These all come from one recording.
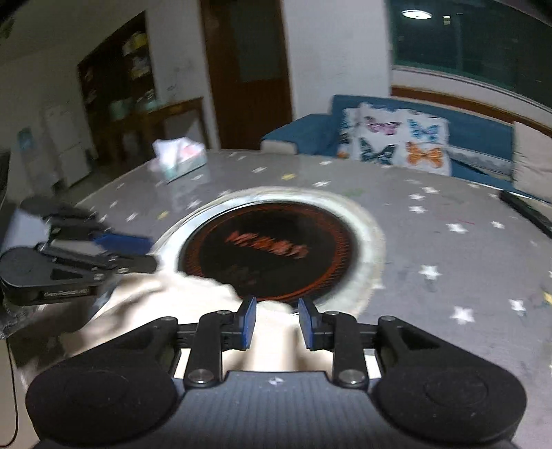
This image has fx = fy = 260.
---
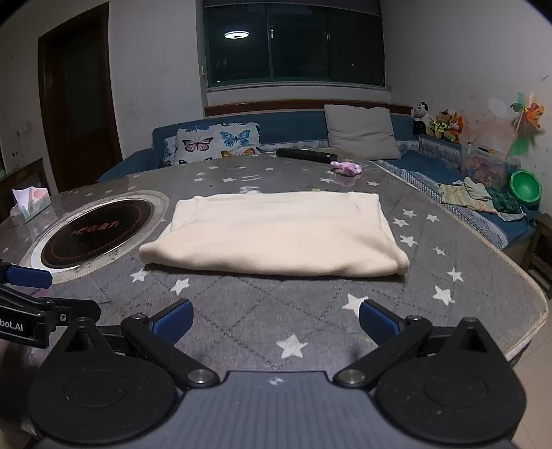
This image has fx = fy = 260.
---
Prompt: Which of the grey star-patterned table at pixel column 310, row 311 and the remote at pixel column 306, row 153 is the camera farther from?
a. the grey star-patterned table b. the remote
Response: b. the remote

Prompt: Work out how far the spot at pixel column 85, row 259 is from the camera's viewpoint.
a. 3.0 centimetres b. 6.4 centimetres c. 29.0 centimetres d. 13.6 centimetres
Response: c. 29.0 centimetres

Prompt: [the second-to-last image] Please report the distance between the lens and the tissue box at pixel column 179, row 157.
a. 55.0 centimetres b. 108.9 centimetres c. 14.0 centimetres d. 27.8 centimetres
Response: a. 55.0 centimetres

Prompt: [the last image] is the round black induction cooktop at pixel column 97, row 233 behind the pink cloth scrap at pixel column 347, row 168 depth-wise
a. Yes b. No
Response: b. No

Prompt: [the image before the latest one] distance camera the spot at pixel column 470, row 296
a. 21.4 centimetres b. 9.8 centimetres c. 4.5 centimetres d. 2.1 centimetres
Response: a. 21.4 centimetres

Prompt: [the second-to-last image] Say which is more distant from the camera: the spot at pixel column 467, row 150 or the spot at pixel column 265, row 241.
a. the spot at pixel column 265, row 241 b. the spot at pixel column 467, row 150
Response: b. the spot at pixel column 467, row 150

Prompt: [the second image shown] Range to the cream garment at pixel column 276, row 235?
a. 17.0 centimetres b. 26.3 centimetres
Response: b. 26.3 centimetres

